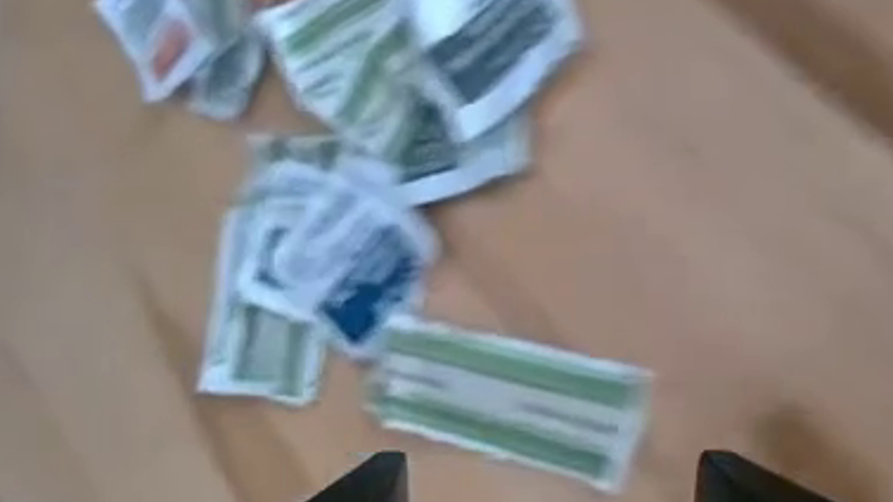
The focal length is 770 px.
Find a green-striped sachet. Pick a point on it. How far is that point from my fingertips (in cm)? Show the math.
Where the fingertips would meet: at (562, 480), depth: about 10.9 cm
Green-striped sachet: at (508, 403), depth: about 22.2 cm
Ahead = object depth - fingertip depth = 22.2 - 10.9 = 11.3 cm
Right of the fingertips: about -0.5 cm
Down from the fingertips: about -0.3 cm
Distance = sqrt(ahead^2 + right^2 + down^2) = sqrt(11.3^2 + (-0.5)^2 + (-0.3)^2) = 11.3 cm
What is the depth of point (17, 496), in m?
0.32
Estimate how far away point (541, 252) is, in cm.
21.9
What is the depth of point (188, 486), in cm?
27.4
